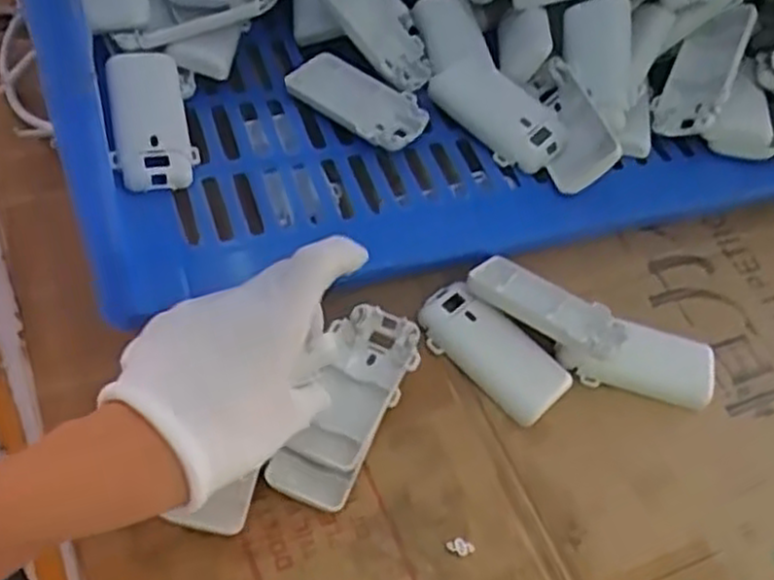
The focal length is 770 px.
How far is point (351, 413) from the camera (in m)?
0.41
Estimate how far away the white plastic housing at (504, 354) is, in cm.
46.8
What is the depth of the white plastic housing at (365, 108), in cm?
52.4
